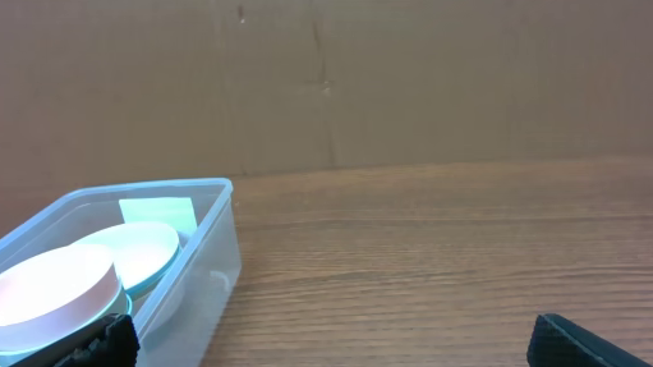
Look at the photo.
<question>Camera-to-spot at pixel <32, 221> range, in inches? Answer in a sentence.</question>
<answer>It's about 14.9 inches away.</answer>
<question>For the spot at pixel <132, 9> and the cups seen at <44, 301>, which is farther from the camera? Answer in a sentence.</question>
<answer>The farther one is the spot at pixel <132, 9>.</answer>
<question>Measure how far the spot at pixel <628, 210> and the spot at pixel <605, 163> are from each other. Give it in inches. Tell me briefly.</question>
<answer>About 4.9 inches, straight-line.</answer>
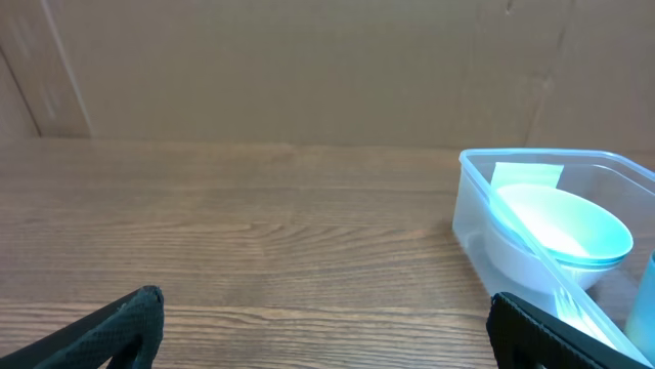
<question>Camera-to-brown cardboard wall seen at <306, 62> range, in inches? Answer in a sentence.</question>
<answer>It's about 21.5 inches away.</answer>
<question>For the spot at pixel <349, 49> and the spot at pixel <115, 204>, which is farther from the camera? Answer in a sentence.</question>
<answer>The farther one is the spot at pixel <349, 49>.</answer>
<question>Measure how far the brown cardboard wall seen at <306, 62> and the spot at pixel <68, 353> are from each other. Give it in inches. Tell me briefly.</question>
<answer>About 21.2 inches, straight-line.</answer>
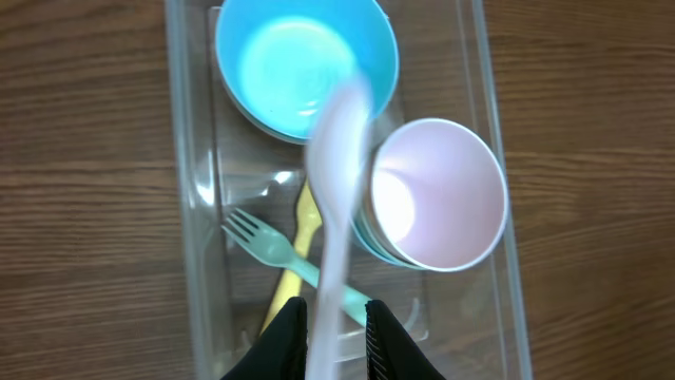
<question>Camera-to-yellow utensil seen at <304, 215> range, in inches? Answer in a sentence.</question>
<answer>It's about 10.5 inches away.</answer>
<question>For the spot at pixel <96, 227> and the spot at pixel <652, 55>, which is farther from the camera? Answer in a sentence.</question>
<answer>The farther one is the spot at pixel <652, 55>.</answer>
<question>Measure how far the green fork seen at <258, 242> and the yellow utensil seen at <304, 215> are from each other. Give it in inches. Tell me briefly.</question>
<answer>About 1.5 inches, straight-line.</answer>
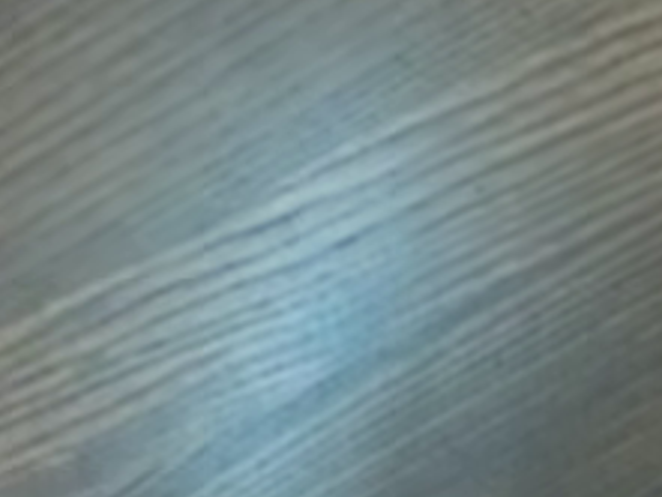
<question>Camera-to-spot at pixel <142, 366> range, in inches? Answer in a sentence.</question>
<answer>It's about 14.5 inches away.</answer>
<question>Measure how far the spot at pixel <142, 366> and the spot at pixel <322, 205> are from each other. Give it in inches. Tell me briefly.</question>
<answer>About 3.5 inches, straight-line.</answer>
